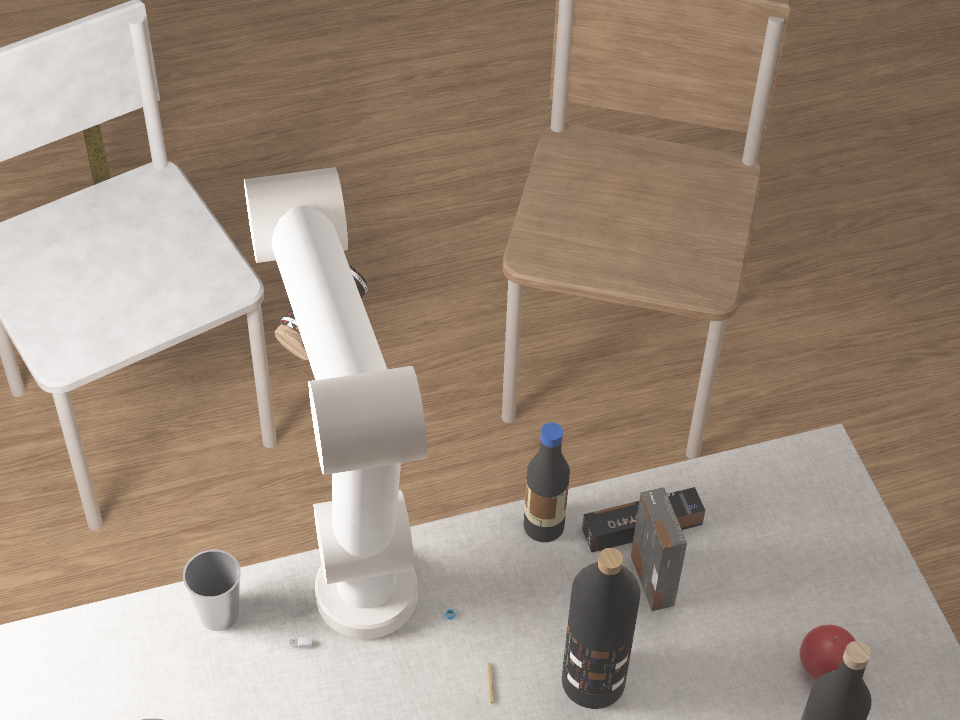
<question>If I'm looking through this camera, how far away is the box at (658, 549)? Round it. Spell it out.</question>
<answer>Two hundred forty-three centimetres</answer>
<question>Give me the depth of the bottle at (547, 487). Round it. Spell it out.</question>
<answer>Two hundred forty-nine centimetres</answer>
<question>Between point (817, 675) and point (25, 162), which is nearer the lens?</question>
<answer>Point (817, 675)</answer>
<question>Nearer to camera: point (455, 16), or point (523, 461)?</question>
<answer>Point (523, 461)</answer>
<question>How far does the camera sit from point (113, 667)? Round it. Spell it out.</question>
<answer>Two hundred forty-six centimetres</answer>
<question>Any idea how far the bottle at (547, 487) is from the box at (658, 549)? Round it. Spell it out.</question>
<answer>Eighteen centimetres</answer>
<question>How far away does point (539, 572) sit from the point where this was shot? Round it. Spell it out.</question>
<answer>Two hundred fifty-seven centimetres</answer>
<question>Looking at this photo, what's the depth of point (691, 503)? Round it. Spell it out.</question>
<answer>Two hundred sixty centimetres</answer>
